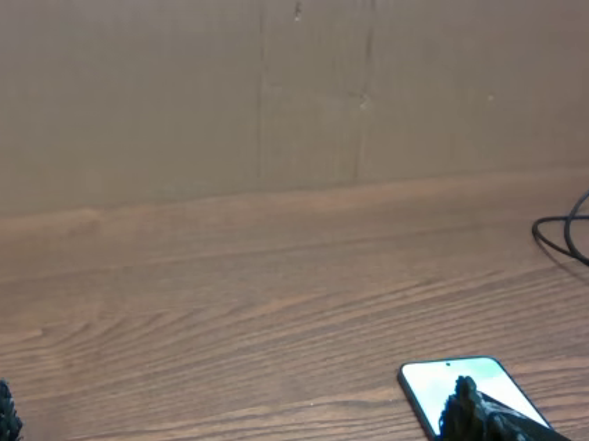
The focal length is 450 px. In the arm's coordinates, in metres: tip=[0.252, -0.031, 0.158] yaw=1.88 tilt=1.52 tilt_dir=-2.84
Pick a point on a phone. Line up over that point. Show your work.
Phone: at (427, 379)
Spot straight below the gripper: below the image
Offset right in the image ≈ 0.134 m
Offset up in the image ≈ 0.166 m
Image right, in the arm's axes = (cos(yaw), sin(yaw)) = (cos(1.88), sin(1.88)) = (-0.304, 0.953)
Image up, in the arm's axes = (-sin(yaw), cos(yaw)) = (-0.953, -0.304)
Move = offset right × image right + offset up × image up = 0.134 × (-0.304, 0.953) + 0.166 × (-0.953, -0.304) = (-0.199, 0.077) m
Goal = tip + move = (0.252, -0.031) + (-0.199, 0.077) = (0.053, 0.046) m
Distance to move = √((-0.199)² + 0.077²) = 0.213 m
Lined up before the move (within 0.02 m)? 0.213 ≥ 0.02, so no
